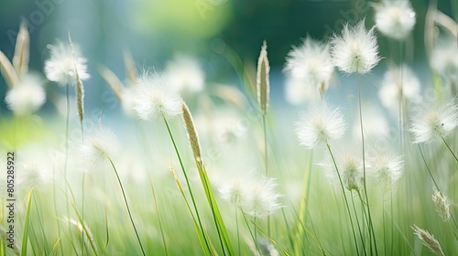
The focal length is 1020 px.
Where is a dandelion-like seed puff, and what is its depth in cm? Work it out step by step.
Position in the image: (310, 64)
Edges: (298, 47), (327, 87)
Size in pixels = √((327 − 298)² + (87 − 47)²) = 49 px
True size ≈ 3.8 cm
Depth = focal length × true size ÷ size in pixels = 1020 × 3.8 ÷ 49 = 79.1 cm
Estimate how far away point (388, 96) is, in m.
0.966
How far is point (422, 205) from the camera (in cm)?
76.5
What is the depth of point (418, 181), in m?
0.805
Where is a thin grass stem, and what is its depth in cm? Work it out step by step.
Position in the image: (187, 182)
Edges: (163, 116), (210, 250)
Size in pixels = √((210 − 163)² + (250 − 116)²) = 142 px
True size ≈ 8.0 cm
Depth = focal length × true size ÷ size in pixels = 1020 × 8.0 ÷ 142 = 57.5 cm
